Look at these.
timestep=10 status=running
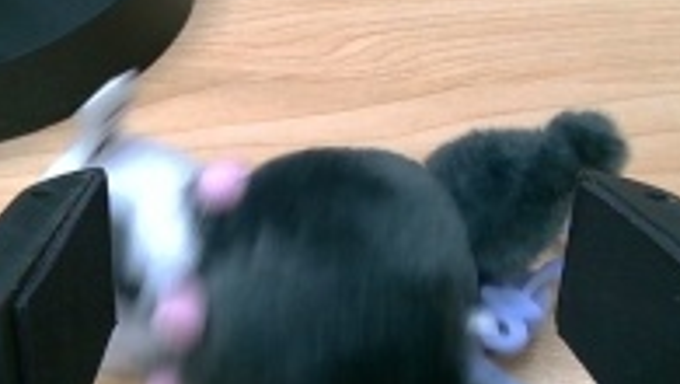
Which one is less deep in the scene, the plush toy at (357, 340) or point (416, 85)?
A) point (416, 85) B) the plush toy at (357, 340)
B) the plush toy at (357, 340)
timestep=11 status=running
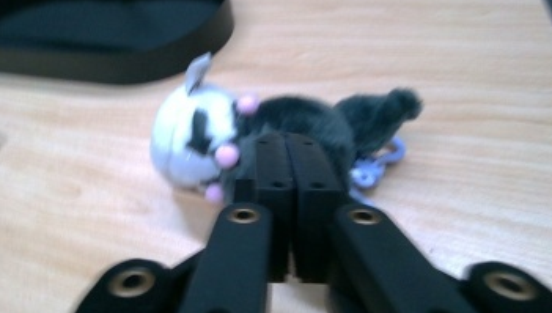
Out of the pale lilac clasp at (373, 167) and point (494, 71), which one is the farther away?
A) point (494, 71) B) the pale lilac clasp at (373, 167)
A) point (494, 71)
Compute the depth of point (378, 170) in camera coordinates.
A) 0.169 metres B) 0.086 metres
A) 0.169 metres
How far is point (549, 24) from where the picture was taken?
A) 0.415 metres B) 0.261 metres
B) 0.261 metres
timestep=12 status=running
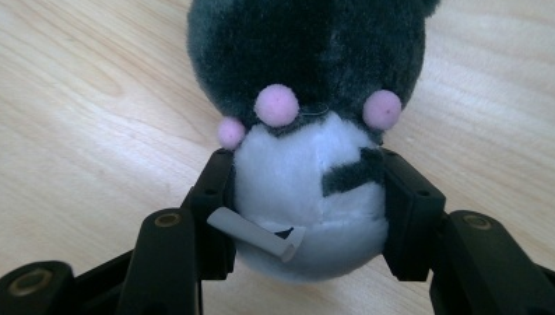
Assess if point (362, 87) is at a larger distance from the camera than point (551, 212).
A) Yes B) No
B) No
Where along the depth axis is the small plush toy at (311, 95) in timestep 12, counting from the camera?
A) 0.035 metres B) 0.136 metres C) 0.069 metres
C) 0.069 metres
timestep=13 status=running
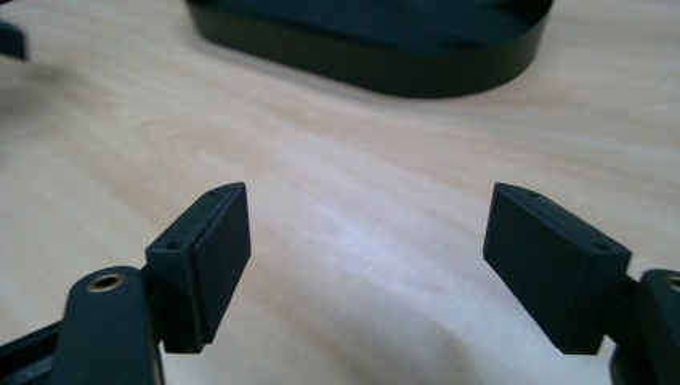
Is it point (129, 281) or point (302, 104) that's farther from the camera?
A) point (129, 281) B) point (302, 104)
B) point (302, 104)
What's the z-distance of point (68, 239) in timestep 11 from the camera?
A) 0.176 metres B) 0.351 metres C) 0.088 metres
A) 0.176 metres
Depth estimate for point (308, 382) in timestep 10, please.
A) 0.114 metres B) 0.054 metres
A) 0.114 metres
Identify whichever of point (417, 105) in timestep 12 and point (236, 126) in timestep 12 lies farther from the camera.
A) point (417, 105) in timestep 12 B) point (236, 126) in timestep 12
A) point (417, 105) in timestep 12
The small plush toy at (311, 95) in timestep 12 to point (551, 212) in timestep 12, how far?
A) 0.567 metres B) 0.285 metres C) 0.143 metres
C) 0.143 metres
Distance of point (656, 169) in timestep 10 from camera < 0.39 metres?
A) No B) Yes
B) Yes
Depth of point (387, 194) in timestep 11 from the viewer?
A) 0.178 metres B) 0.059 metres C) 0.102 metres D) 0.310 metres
A) 0.178 metres
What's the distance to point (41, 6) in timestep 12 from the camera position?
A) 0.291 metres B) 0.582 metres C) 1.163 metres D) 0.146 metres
D) 0.146 metres
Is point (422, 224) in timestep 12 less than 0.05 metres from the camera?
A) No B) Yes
A) No
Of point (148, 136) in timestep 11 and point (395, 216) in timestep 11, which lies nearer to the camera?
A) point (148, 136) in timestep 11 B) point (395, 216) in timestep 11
B) point (395, 216) in timestep 11
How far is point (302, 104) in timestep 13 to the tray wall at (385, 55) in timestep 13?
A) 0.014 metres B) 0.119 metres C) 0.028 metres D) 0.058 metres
D) 0.058 metres
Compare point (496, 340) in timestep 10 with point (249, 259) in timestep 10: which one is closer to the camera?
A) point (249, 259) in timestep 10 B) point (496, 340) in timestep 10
A) point (249, 259) in timestep 10
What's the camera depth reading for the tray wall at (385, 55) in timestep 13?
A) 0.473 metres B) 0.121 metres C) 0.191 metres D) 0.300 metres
C) 0.191 metres
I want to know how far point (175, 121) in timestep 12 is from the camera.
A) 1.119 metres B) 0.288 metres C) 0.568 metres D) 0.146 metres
D) 0.146 metres
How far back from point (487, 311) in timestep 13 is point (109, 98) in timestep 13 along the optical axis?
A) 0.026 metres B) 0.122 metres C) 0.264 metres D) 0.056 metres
B) 0.122 metres
